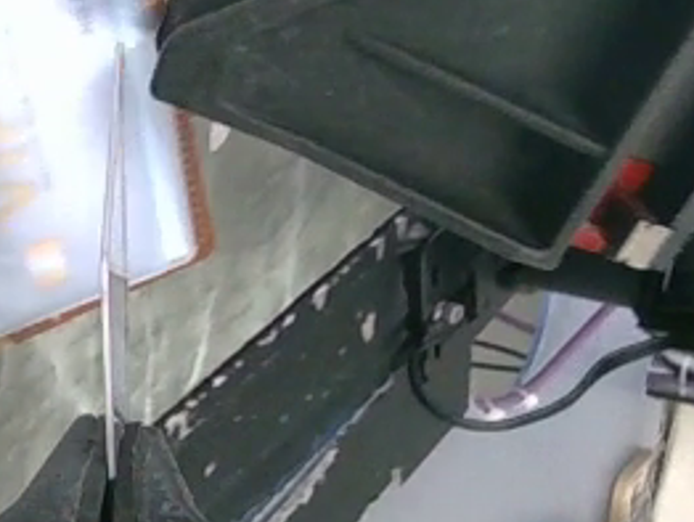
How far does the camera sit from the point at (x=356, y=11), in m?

Around 0.182 metres.

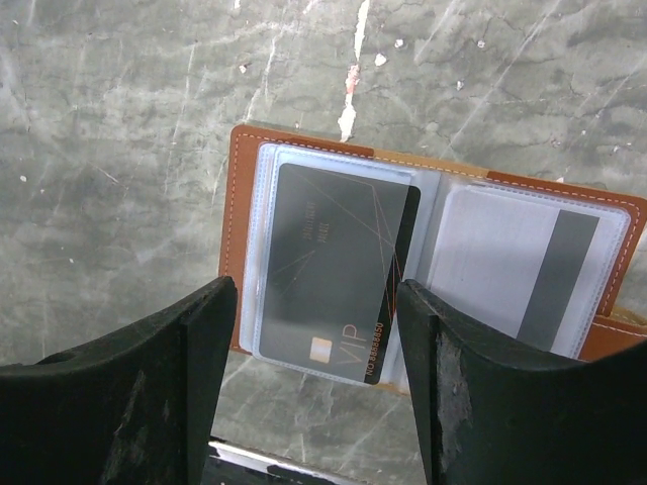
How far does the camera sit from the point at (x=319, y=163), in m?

Around 0.150 metres.

